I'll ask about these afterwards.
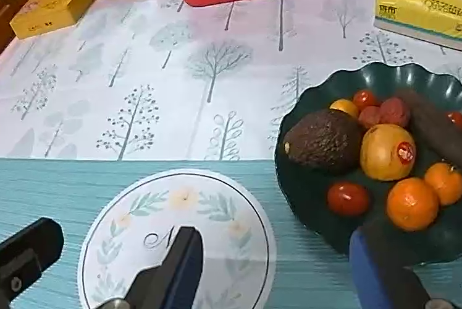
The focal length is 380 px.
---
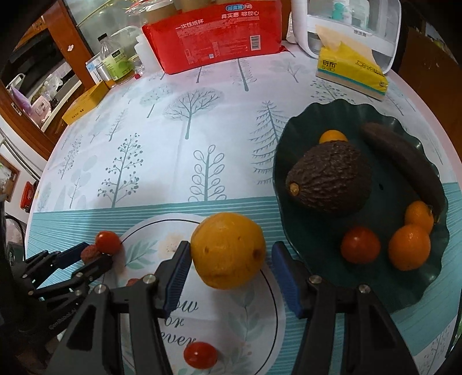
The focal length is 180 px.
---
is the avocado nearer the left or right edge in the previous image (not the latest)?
right

